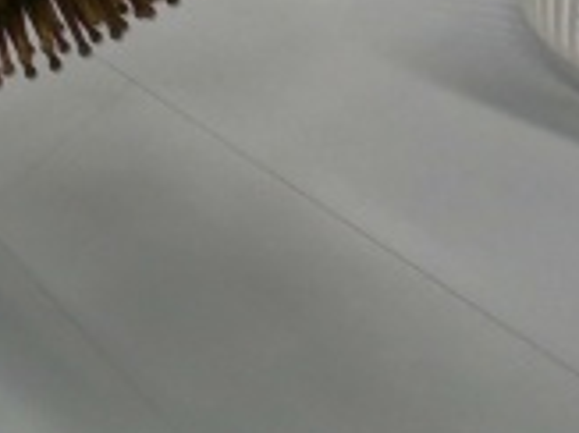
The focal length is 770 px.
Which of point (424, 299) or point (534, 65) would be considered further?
point (534, 65)

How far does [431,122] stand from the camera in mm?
296

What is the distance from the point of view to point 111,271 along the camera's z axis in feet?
0.95

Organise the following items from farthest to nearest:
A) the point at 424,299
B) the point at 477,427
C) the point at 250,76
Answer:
the point at 250,76
the point at 424,299
the point at 477,427

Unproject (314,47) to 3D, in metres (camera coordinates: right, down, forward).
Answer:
(0.010, -0.073, 0.333)

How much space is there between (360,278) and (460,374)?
0.04m

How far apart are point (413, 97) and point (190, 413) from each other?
146 millimetres

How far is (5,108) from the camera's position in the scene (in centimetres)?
35.9

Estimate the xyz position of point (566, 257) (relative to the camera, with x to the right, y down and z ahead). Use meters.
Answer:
(0.086, 0.012, 0.253)

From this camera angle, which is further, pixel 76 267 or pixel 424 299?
pixel 76 267

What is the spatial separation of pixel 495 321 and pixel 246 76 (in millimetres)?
151

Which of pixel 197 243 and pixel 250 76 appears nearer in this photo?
pixel 197 243

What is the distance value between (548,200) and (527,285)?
3.3cm

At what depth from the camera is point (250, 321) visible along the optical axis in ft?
0.87

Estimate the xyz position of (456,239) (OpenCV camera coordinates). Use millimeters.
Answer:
(55, 7, 265)

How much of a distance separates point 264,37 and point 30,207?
0.13 metres

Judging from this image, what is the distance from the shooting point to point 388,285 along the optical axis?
261 mm

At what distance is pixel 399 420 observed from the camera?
0.771 feet

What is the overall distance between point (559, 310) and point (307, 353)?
0.08 m

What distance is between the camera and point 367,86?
0.31 metres

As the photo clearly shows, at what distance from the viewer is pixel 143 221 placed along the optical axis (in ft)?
0.98

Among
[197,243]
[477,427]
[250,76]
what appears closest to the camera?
[477,427]

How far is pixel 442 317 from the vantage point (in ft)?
0.82
